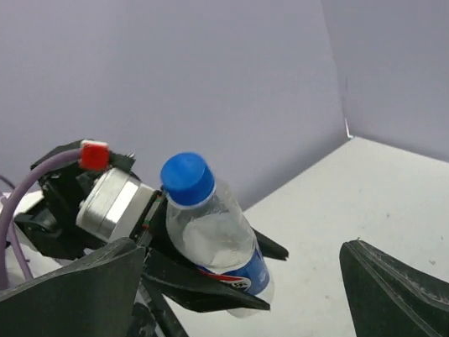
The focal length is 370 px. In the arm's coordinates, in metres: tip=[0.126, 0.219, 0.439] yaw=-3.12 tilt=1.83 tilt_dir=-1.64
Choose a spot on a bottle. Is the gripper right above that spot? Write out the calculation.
Bottle: at (211, 234)
Spot straight below the gripper: below the image
Gap right in the image ≈ -0.038 m
Gap up in the image ≈ 0.078 m
Image right, in the arm's axes = (cos(yaw), sin(yaw)) = (cos(-3.12), sin(-3.12)) = (-1.000, -0.022)
Image up, in the arm's axes = (-sin(yaw), cos(yaw)) = (0.022, -1.000)
Move = gap right × image right + gap up × image up = -0.038 × (-1.000, -0.022) + 0.078 × (0.022, -1.000) = (0.040, -0.077) m
Goal = tip + move = (0.126, 0.219) + (0.040, -0.077) = (0.166, 0.142) m
Distance to move = √(0.040² + (-0.077)²) = 0.087 m
Lined up (within 0.02 m)? 0.087 ≥ 0.02, so no
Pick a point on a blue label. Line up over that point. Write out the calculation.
Blue label: at (248, 277)
Spot straight below the gripper: below the image
Gap right in the image ≈ -0.034 m
Gap up in the image ≈ 0.101 m
Image right, in the arm's axes = (cos(yaw), sin(yaw)) = (cos(-3.12), sin(-3.12)) = (-1.000, -0.022)
Image up, in the arm's axes = (-sin(yaw), cos(yaw)) = (0.022, -1.000)
Move = gap right × image right + gap up × image up = -0.034 × (-1.000, -0.022) + 0.101 × (0.022, -1.000) = (0.036, -0.100) m
Goal = tip + move = (0.126, 0.219) + (0.036, -0.100) = (0.162, 0.119) m
Distance to move = √(0.036² + (-0.100)²) = 0.106 m
Lined up to begin with (within 0.02 m)? 0.106 ≥ 0.02, so no
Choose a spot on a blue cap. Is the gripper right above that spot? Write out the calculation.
Blue cap: at (186, 176)
Spot straight below the gripper: below the image
Gap right in the image ≈ -0.033 m
Gap up in the image ≈ 0.070 m
Image right, in the arm's axes = (cos(yaw), sin(yaw)) = (cos(-3.12), sin(-3.12)) = (-1.000, -0.022)
Image up, in the arm's axes = (-sin(yaw), cos(yaw)) = (0.022, -1.000)
Move = gap right × image right + gap up × image up = -0.033 × (-1.000, -0.022) + 0.070 × (0.022, -1.000) = (0.035, -0.069) m
Goal = tip + move = (0.126, 0.219) + (0.035, -0.069) = (0.161, 0.150) m
Distance to move = √(0.035² + (-0.069)²) = 0.077 m
Lined up (within 0.02 m)? 0.077 ≥ 0.02, so no
